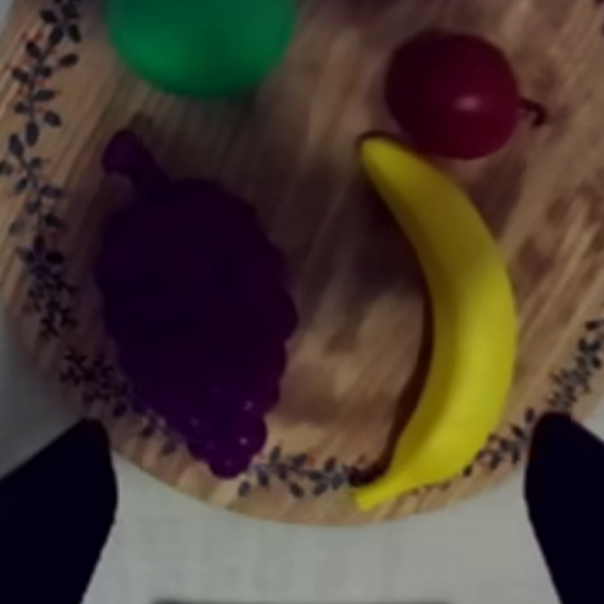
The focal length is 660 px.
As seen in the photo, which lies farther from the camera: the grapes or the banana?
banana
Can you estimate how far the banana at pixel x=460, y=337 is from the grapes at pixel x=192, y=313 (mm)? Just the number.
99
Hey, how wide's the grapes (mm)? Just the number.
62
